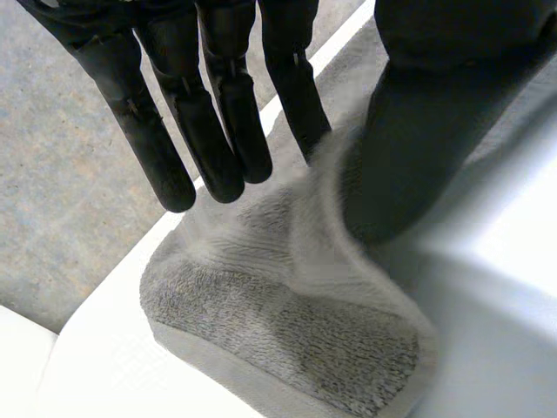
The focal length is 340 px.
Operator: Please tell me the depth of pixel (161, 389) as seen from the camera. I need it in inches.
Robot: About 9.5 inches
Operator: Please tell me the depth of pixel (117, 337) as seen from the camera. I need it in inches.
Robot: About 14.4 inches
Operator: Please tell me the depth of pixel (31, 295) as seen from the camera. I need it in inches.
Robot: About 23.0 inches
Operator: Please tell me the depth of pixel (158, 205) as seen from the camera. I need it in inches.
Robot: About 25.1 inches
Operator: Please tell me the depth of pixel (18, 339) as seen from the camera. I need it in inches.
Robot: About 20.4 inches
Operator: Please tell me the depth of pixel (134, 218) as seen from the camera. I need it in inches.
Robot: About 24.6 inches
